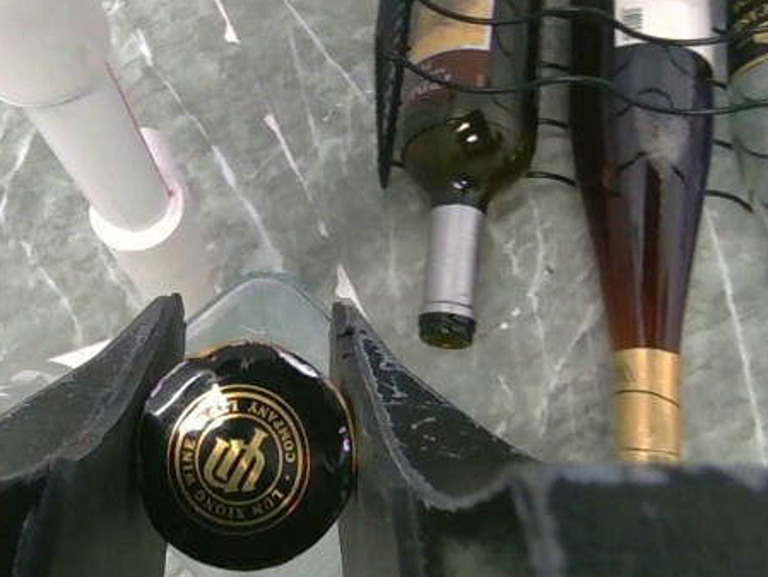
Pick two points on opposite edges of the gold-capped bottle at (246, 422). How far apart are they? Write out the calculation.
True size: about 3.0 cm
Endpoints: (246, 343), (246, 569)
Size in pixels = 569 - 343 = 226 px
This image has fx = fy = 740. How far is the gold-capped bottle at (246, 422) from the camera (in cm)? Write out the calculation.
Depth = focal length * true size / size in pixels = 740 * 3.0 / 226 = 9.8 cm
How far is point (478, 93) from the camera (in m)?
0.382
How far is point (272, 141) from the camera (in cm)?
46.8
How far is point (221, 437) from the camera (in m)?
0.099
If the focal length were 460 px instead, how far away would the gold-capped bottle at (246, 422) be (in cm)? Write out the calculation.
Depth = focal length * true size / size in pixels = 460 * 3.0 / 226 = 6.1 cm
